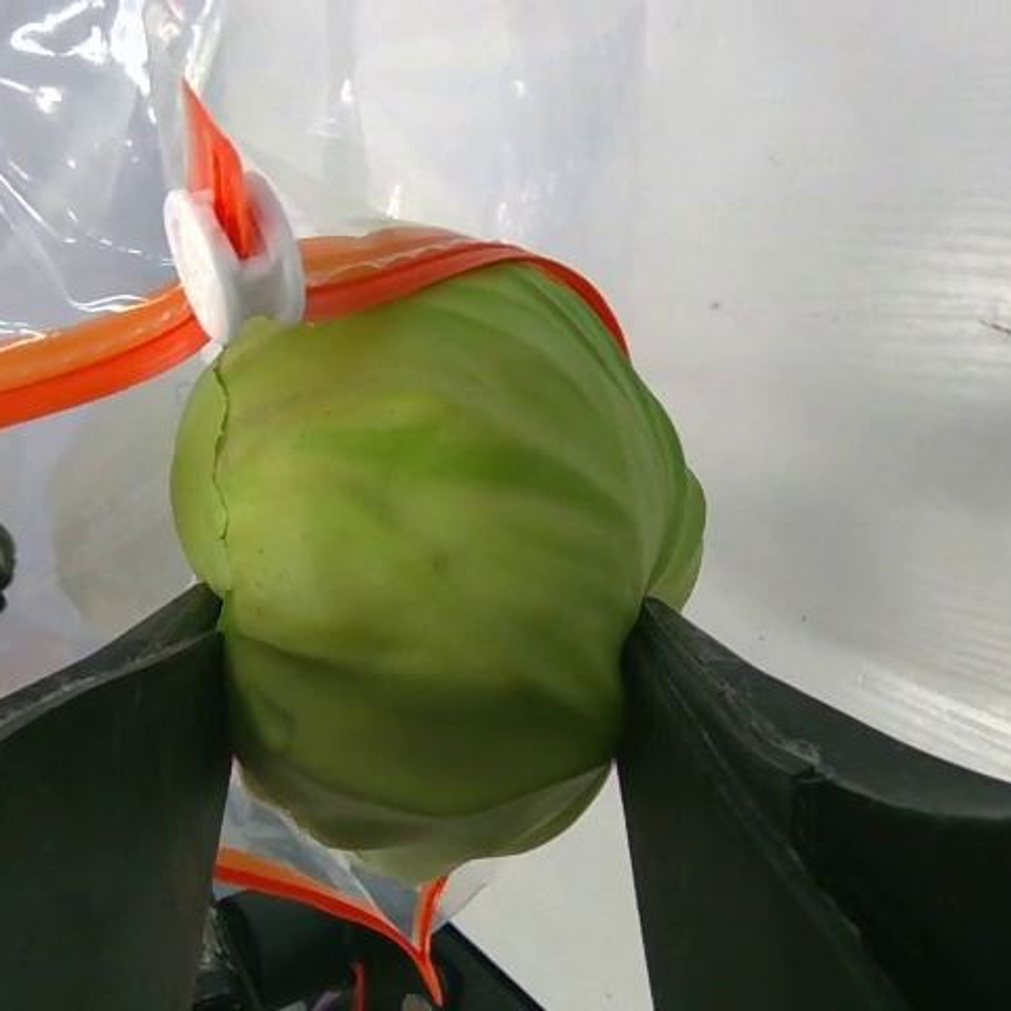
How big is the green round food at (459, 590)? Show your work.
Real span: about 7.4 cm
Opposite edges: (385, 306), (527, 847)
Apparent span = sqrt((527 - 385)^2 + (847 - 306)^2) = 559 px
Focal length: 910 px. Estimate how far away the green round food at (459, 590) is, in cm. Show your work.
Depth = focal length * real span / apparent span = 910 * 7.4 / 559 = 12.0 cm
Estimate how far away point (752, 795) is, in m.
0.083
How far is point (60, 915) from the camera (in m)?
0.077
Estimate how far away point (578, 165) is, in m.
0.354
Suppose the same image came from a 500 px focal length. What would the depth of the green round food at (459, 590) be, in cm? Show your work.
Depth = focal length * real span / apparent span = 500 * 7.4 / 559 = 6.6 cm
